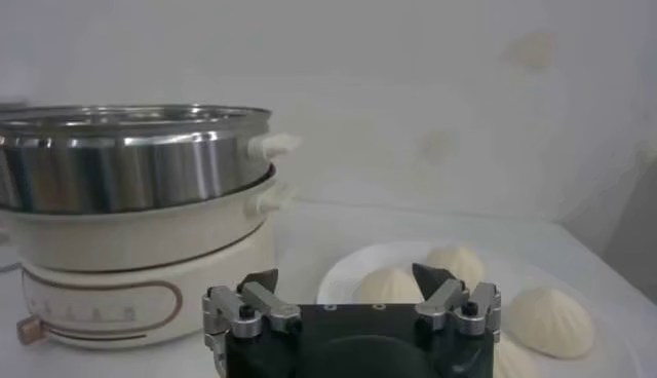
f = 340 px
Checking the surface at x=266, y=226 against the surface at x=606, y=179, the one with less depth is the surface at x=266, y=226.
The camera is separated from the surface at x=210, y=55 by twenty-nine inches.
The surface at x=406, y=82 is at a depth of twenty-six inches.
